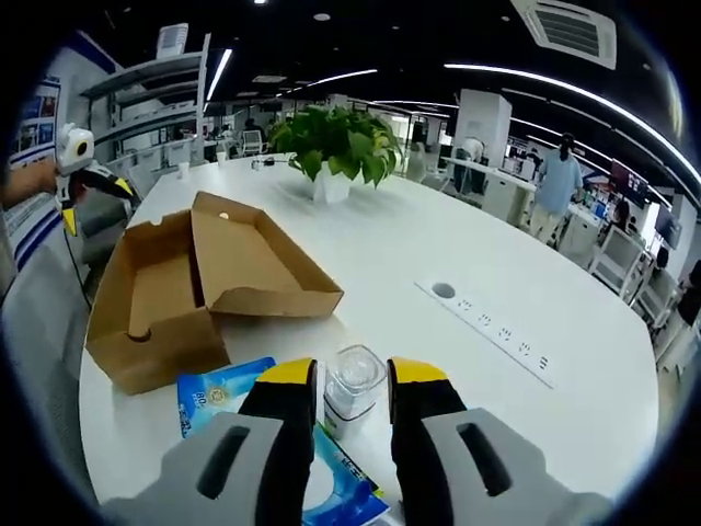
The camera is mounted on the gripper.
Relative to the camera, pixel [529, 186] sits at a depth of 226 cm.
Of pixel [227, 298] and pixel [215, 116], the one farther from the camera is pixel [215, 116].
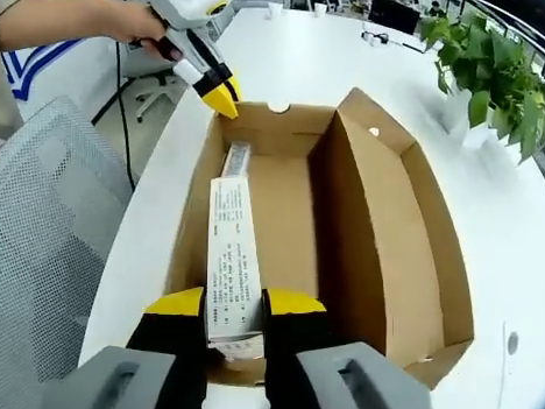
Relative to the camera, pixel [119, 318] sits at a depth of 20 cm.
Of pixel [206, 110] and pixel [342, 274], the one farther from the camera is pixel [206, 110].
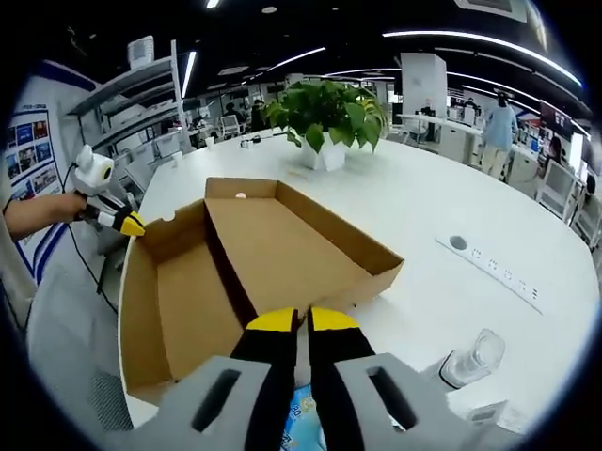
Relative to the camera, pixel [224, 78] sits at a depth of 481 cm.
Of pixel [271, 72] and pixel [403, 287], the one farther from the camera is pixel [271, 72].
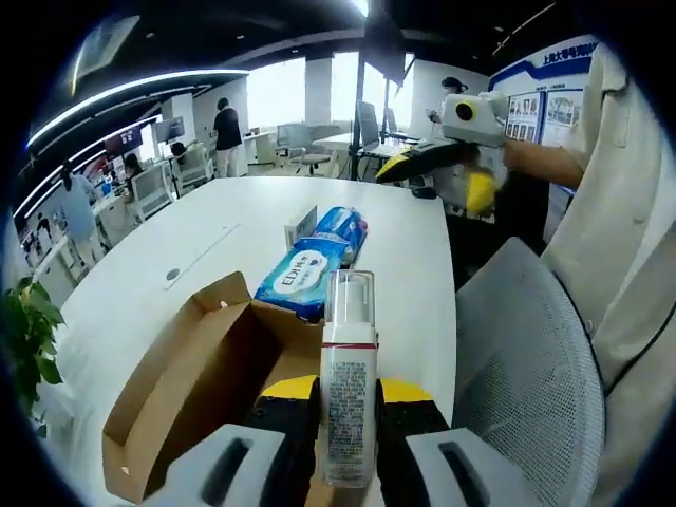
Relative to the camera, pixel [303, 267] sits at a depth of 36 cm.
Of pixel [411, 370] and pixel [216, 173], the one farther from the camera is pixel [216, 173].
